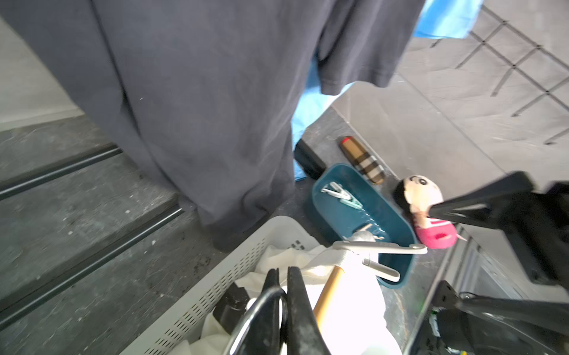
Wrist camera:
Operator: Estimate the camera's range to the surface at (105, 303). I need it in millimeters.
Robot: 277
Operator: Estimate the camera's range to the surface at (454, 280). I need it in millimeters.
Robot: 498
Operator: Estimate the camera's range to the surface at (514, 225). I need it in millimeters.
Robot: 182
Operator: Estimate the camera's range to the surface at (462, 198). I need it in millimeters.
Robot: 206
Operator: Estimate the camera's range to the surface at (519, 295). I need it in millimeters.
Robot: 544
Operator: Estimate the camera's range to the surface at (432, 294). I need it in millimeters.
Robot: 456
